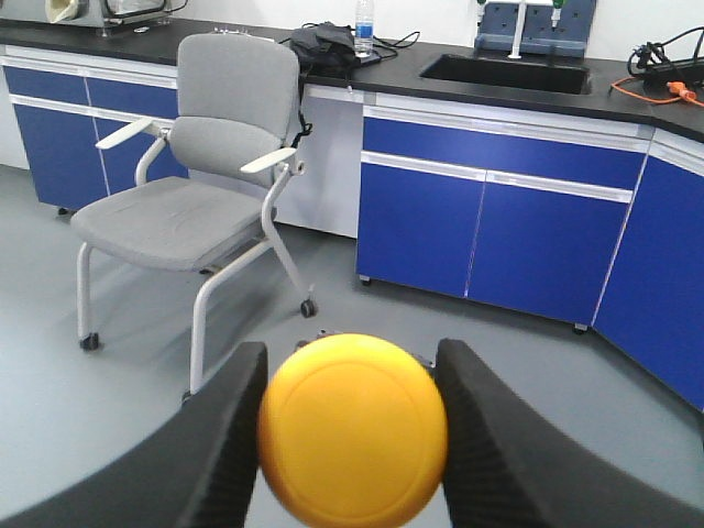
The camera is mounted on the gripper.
(1) What's farther from the viewpoint: the spot at pixel (x=334, y=185) or the spot at pixel (x=40, y=339)?
(A) the spot at pixel (x=40, y=339)
(B) the spot at pixel (x=334, y=185)
Solution: B
(2) In terms of depth, which comes first from the camera: the spot at pixel (x=483, y=397) or the spot at pixel (x=690, y=99)?
(A) the spot at pixel (x=690, y=99)
(B) the spot at pixel (x=483, y=397)
Solution: B
(3) The spot at pixel (x=101, y=272) — depth?
(A) 10.6 ft
(B) 2.8 ft
(C) 4.4 ft
(D) 6.8 ft
Solution: D
(4) How much distance separates the camera from the spot at pixel (x=650, y=290)?
(A) 1.2 ft
(B) 5.0 ft
(C) 0.6 ft
(D) 2.5 ft
Solution: B
(5) What's the depth to the spot at pixel (x=539, y=289)?
(A) 5.8 ft
(B) 9.1 ft
Solution: A
(6) dist the spot at pixel (x=539, y=289) to the spot at pixel (x=650, y=290)?
(A) 1.1 ft
(B) 0.6 ft
(C) 3.5 ft
(D) 1.9 ft
Solution: A
(7) Calculate the distance from the spot at pixel (x=101, y=272) to the spot at pixel (x=334, y=185).
(A) 3.1 ft
(B) 4.9 ft
Solution: A
